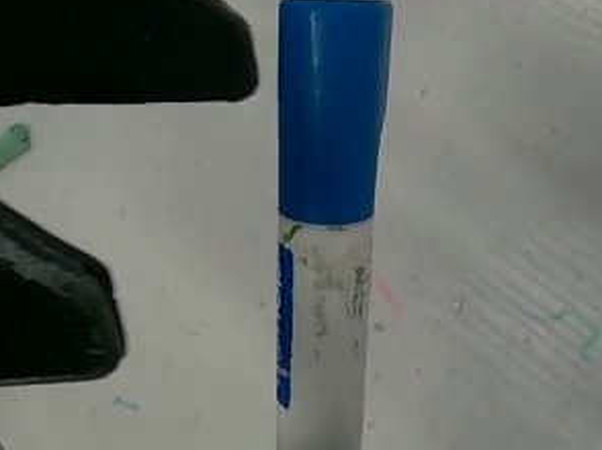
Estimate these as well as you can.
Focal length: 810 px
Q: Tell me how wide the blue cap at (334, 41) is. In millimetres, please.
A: roughly 15 millimetres
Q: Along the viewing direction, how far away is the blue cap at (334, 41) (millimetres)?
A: roughly 109 millimetres
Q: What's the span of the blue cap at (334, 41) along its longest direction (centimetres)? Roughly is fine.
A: roughly 3 centimetres
